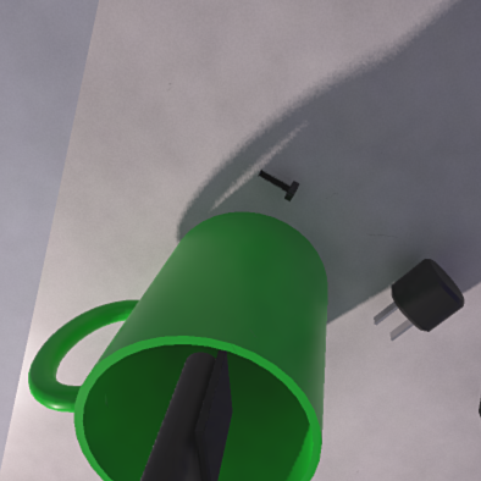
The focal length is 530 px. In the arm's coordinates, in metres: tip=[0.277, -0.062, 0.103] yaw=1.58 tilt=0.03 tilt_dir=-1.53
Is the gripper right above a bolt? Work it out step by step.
Bolt: pixel (281, 184)
Spot straight below the gripper: (348, 204)
Offset right in the picture ~ -0.031 m
Offset up in the picture ~ 0.011 m
Picture right, in the arm's axes = (cos(yaw), sin(yaw)) = (cos(1.58), sin(1.58)) = (-0.009, 1.000)
Picture up, in the arm's axes = (-sin(yaw), cos(yaw)) = (-1.000, -0.009)
Move = offset right * picture right + offset up * picture up = -0.031 * (-0.009, 1.000) + 0.011 * (-1.000, -0.009) = (-0.011, -0.031) m
Goal = tip + move = (0.277, -0.062) + (-0.011, -0.031) = (0.266, -0.093) m
Length of the move = sqrt((-0.011)**2 + (-0.031)**2) = 0.033 m
Lined up (within 0.02 m)? 0.033 >= 0.02, so no
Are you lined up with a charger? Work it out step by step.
Charger: pixel (423, 298)
Spot straight below the gripper: (348, 204)
Offset right in the picture ~ 0.036 m
Offset up in the picture ~ -0.037 m
Picture right, in the arm's axes = (cos(yaw), sin(yaw)) = (cos(1.58), sin(1.58)) = (-0.009, 1.000)
Picture up, in the arm's axes = (-sin(yaw), cos(yaw)) = (-1.000, -0.009)
Move = offset right * picture right + offset up * picture up = 0.036 * (-0.009, 1.000) + (-0.037) * (-1.000, -0.009) = (0.037, 0.036) m
Goal = tip + move = (0.277, -0.062) + (0.037, 0.036) = (0.314, -0.026) m
Length of the move = sqrt(0.037**2 + 0.036**2) = 0.052 m
Lined up (within 0.02 m)? 0.052 >= 0.02, so no
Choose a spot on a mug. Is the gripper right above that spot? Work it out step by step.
Mug: pixel (224, 304)
Spot straight below the gripper: (348, 204)
Offset right in the picture ~ -0.043 m
Offset up in the picture ~ -0.005 m
Picture right, in the arm's axes = (cos(yaw), sin(yaw)) = (cos(1.58), sin(1.58)) = (-0.009, 1.000)
Picture up, in the arm's axes = (-sin(yaw), cos(yaw)) = (-1.000, -0.009)
Move = offset right * picture right + offset up * picture up = -0.043 * (-0.009, 1.000) + (-0.005) * (-1.000, -0.009) = (0.005, -0.043) m
Goal = tip + move = (0.277, -0.062) + (0.005, -0.043) = (0.282, -0.105) m
Length of the move = sqrt(0.005**2 + (-0.043)**2) = 0.043 m
Lined up (within 0.02 m)? 0.043 >= 0.02, so no
